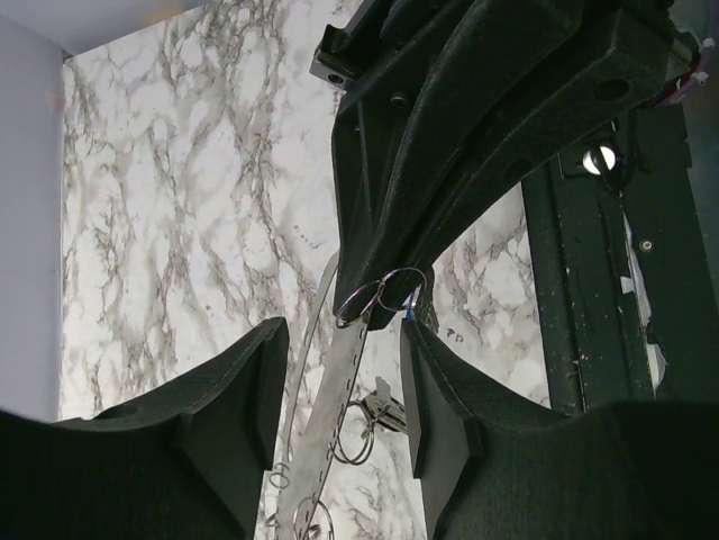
So how far away from us is point (275,86) in this picture? Measure in inches. Tell me briefly. Somewhere near 23.6 inches.
Which one is farther, camera-wise: point (458,353) or point (243,323)? Tell me briefly. Point (243,323) is farther.
What is the depth value of point (638,269)? Measure in inches. Tell me briefly. Approximately 16.9 inches.
Which is at less depth: point (546,405) or point (199,33)? Tell me briefly. That's point (546,405).
Distance of point (302,381) from the lens? Measure in inches. Tell me briefly. About 21.3 inches.
Point (458,353) is how far from point (546,405)? Measure in inches. Tell me briefly. They're about 4.0 inches apart.
How far off is point (638,269) from point (199,33)? Measure in inches. Tell me briefly. The distance is about 26.3 inches.
